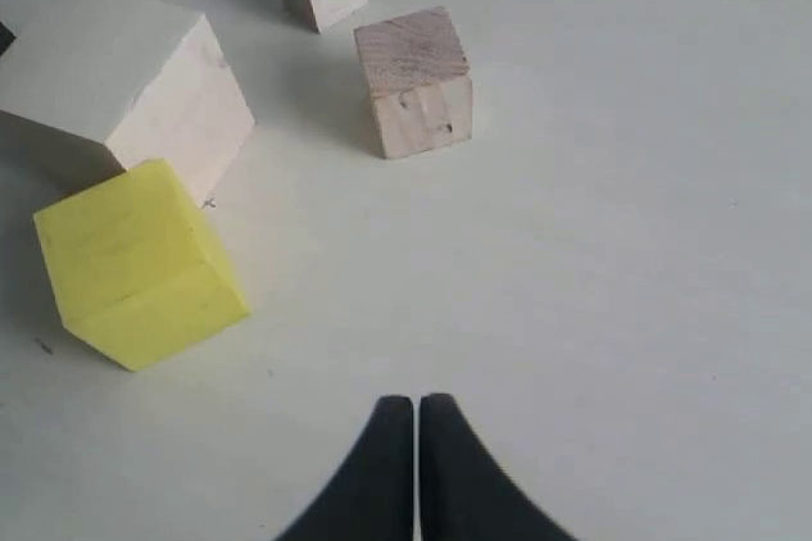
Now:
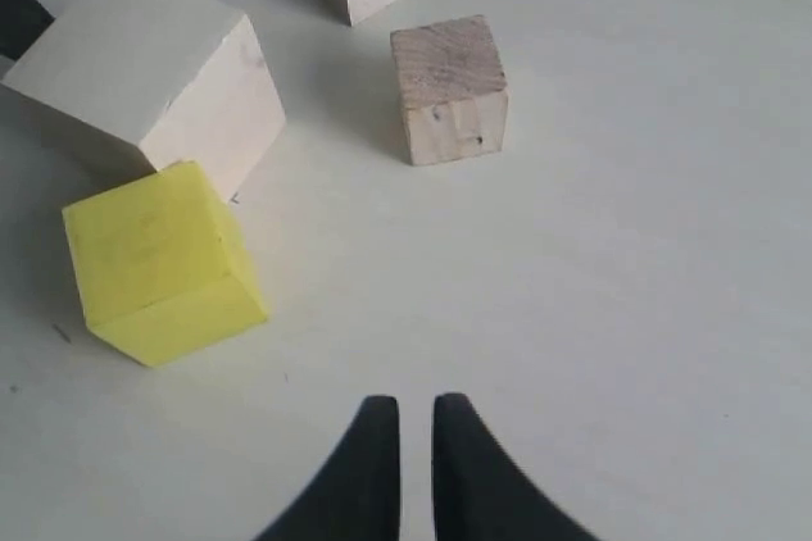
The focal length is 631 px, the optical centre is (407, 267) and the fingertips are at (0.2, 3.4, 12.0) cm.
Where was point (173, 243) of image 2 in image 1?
[145, 236]
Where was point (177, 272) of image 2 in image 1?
[150, 264]
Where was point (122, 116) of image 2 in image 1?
[87, 116]
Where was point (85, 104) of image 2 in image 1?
[50, 108]
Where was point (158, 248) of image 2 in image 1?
[130, 242]
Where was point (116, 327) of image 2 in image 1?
[94, 324]
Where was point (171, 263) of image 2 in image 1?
[143, 256]
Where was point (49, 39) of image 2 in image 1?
[12, 53]
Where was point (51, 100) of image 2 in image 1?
[17, 109]
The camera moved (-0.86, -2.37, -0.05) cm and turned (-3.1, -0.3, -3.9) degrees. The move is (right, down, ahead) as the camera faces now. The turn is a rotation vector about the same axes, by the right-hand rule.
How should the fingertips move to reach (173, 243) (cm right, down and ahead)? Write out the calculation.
Match in image 1: (145, 236)
Lens distortion: small
Without the rotation = (145, 236) rotated by (3.1, 0.3, 3.9) degrees = (151, 184)
Disparity in y = 184 − 243 = -59 px
Pixels from centre = 184 − 267 = -83 px
Depth = (focal length × move down − pixels from centre × move ahead) ÷ disparity = (631 × (-2.37) − (-83) × (-0.05)) ÷ (-59) = (-1495.47 − 4.15) ÷ (-59) = -1499.62 ÷ (-59) = 25.4 cm
Right of the camera = (x − centre x) × depth ÷ focal length = (173 − 407) × 25.4 ÷ 631 = -9.4 cm
Down from the camera = (y − centre y) × depth ÷ focal length = (243 − 267) × 25.4 ÷ 631 = -1.0 cm
From the fingertips = (right, down, depth) − fingertips = (-9.4, -1.0, 25.4) − (0.2, 3.4, 12.0) = (-9.6, -4.4, 13.4) cm
If I closed now, would that point be between the fingertips? no
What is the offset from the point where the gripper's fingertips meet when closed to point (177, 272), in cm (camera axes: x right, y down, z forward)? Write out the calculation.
Match in image 1: (150, 264)
Lens distortion: small
Without the rotation = (150, 264) rotated by (3.1, 0.3, 3.9) degrees = (155, 212)
Disparity in y = 212 − 272 = -60 px
Pixels from centre = 212 − 267 = -55 px
Depth = (focal length × move down − pixels from centre × move ahead) ÷ disparity = (631 × (-2.37) − (-55) × (-0.05)) ÷ (-60) = (-1495.47 − 2.75) ÷ (-60) = -1498.22 ÷ (-60) = 25.0 cm
Right of the camera = (x − centre x) × depth ÷ focal length = (177 − 407) × 25.0 ÷ 631 = -9.1 cm
Down from the camera = (y − centre y) × depth ÷ focal length = (272 − 267) × 25.0 ÷ 631 = 0.2 cm
From the fingertips = (right, down, depth) − fingertips = (-9.1, 0.2, 25.0) − (0.2, 3.4, 12.0) = (-9.3, -3.2, 13.0) cm
If I closed now, would that point be between the fingertips? no
